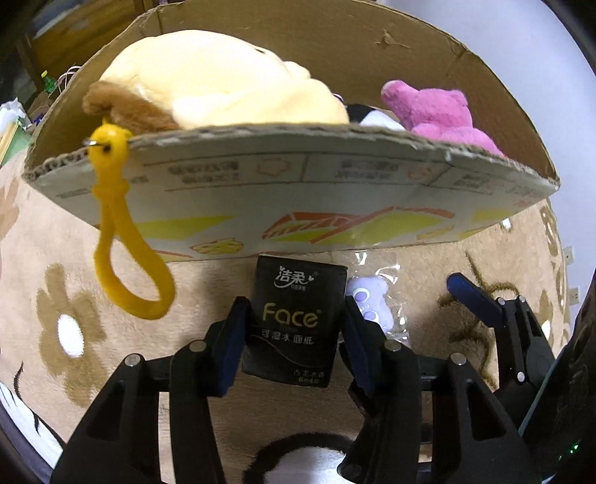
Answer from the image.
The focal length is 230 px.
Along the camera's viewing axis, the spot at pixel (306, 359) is 0.10 m out.
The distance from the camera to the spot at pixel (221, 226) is 0.08 m.
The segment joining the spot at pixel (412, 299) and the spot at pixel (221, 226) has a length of 0.13 m.
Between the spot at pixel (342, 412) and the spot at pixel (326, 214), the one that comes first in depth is the spot at pixel (326, 214).
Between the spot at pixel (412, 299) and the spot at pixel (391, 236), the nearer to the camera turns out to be the spot at pixel (391, 236).
